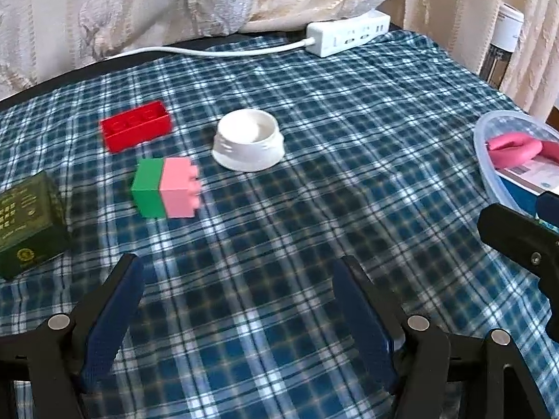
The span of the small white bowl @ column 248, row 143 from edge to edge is 0.06 m.
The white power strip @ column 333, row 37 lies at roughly 0.39 m from the camera.
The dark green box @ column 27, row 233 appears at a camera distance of 0.18 m.
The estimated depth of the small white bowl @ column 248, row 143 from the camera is 0.24 m.
